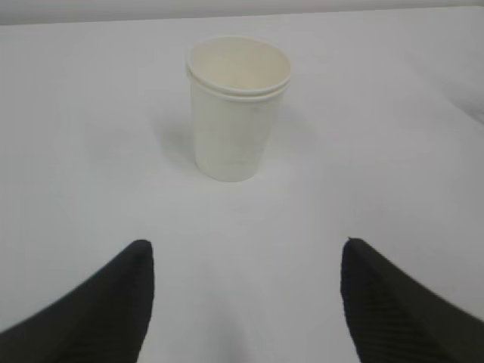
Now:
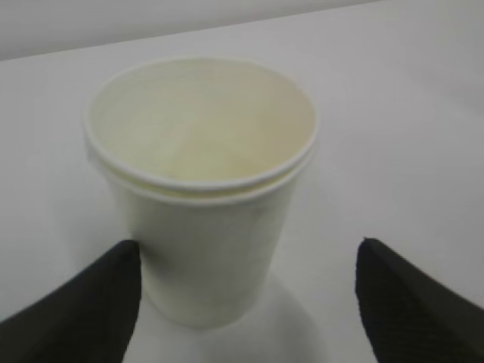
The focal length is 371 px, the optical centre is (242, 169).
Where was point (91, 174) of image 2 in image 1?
[169, 99]
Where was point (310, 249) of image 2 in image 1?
[291, 158]
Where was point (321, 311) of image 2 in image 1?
[287, 185]
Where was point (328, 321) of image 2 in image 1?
[290, 189]
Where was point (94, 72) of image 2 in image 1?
[174, 37]
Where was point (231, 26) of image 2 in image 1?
[277, 14]
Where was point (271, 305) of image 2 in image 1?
[261, 177]
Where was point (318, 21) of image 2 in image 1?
[348, 19]
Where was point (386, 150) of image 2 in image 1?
[361, 116]
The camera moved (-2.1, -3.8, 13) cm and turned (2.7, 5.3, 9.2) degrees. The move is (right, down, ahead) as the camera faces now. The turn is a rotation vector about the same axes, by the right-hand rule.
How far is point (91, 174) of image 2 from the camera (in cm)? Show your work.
Match in image 1: (169, 99)
Lens distortion: small
With the camera's turn undone = (169, 99) rotated by (-2.7, -5.3, -9.2) degrees = (124, 131)
Disparity in y = 131 - 174 = -43 px
Pixels from centre = 131 - 169 = -38 px
Depth = (focal length * move down - pixels from centre * move ahead) / disparity = (371 * (-3.8) - (-38) * 13) / (-43) = (-1409.8 - (-494)) / (-43) = -915.8 / (-43) = 21.3 cm
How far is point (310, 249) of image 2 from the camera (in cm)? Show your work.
Match in image 1: (291, 158)
Lens distortion: small
With the camera's turn undone = (291, 158) rotated by (-2.7, -5.3, -9.2) degrees = (256, 171)
Disparity in y = 171 - 249 = -78 px
Pixels from centre = 171 - 169 = 2 px
Depth = (focal length * move down - pixels from centre * move ahead) / disparity = (371 * (-3.8) - 2 * 13) / (-78) = (-1409.8 - 26) / (-78) = -1435.8 / (-78) = 18.4 cm
